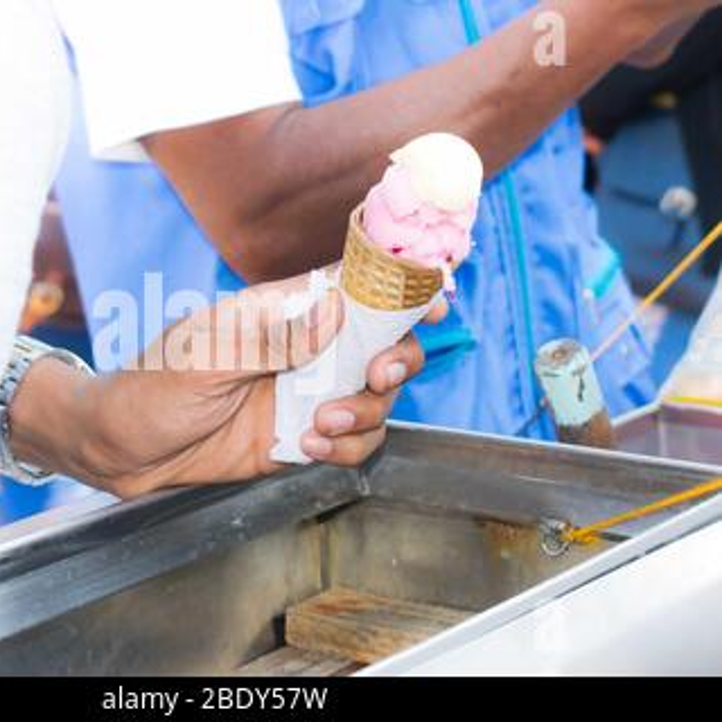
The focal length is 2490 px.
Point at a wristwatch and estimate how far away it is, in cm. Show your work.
Pixel: (7, 395)
Edges: (7, 474), (37, 341)
Apparent size = √((37 - 7)² + (474 - 341)²) = 136 px
True size ≈ 7.4 cm
Depth = focal length · true size / apparent size = 2490 · 7.4 / 136 = 135.5 cm
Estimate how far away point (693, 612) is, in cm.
109.3
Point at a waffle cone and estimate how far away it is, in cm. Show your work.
Pixel: (384, 274)
Edges: (346, 249), (429, 301)
Apparent size = √((429 - 346)² + (301 - 249)²) = 98 px
True size ≈ 4.5 cm
Depth = focal length · true size / apparent size = 2490 · 4.5 / 98 = 114.3 cm
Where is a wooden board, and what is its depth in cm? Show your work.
Pixel: (364, 623)
Edges: (285, 626), (470, 614)
Apparent size = √((470 - 285)² + (626 - 614)²) = 185 px
True size ≈ 9.7 cm
Depth = focal length · true size / apparent size = 2490 · 9.7 / 185 = 130.6 cm
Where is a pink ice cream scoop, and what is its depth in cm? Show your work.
Pixel: (427, 204)
Edges: (414, 260), (443, 136)
Apparent size = √((443 - 414)² + (260 - 136)²) = 127 px
True size ≈ 5.7 cm
Depth = focal length · true size / apparent size = 2490 · 5.7 / 127 = 111.8 cm
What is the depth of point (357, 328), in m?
1.187
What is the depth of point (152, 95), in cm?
141.0
